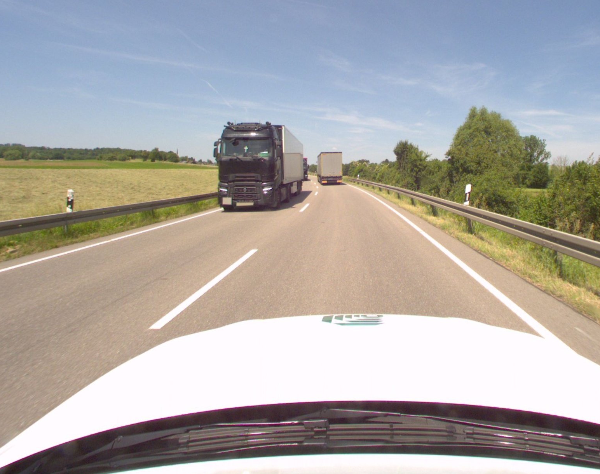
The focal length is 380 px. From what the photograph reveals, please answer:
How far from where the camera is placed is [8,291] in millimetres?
5938

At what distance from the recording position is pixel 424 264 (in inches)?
244

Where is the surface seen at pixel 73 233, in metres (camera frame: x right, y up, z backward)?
(-5.53, 0.16, -10.29)

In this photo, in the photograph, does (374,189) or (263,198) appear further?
(374,189)

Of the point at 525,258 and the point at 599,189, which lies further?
the point at 599,189

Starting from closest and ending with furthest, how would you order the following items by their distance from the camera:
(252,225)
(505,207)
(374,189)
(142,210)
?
(252,225), (142,210), (505,207), (374,189)

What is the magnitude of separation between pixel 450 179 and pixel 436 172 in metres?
4.58

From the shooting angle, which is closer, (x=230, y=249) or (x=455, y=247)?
(x=455, y=247)

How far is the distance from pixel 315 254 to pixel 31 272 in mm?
4653

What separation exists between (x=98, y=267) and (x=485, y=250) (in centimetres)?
688

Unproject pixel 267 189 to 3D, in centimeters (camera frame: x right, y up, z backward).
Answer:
(-136, 215, -1717)

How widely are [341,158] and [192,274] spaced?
1509 inches

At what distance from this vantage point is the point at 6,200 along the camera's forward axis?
126 ft

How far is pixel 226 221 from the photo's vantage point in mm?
13362

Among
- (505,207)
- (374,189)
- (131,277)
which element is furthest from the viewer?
(374,189)

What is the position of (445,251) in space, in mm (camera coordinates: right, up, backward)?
(2837, -285, -7113)

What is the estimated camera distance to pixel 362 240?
28.6 feet

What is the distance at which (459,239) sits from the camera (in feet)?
27.2

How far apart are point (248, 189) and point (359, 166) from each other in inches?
2210

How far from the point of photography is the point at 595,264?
432 cm

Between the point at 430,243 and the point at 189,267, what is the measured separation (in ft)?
15.5

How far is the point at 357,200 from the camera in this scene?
20.8 meters

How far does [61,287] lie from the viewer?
5941 millimetres
